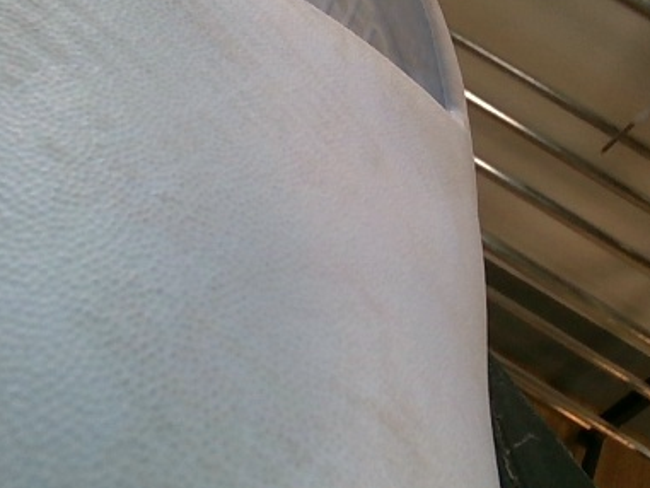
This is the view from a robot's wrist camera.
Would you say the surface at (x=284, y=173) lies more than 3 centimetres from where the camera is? yes
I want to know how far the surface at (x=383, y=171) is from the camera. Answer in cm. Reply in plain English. Looks like 7.1 centimetres.
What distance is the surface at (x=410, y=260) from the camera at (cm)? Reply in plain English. It's 7.0 centimetres away.
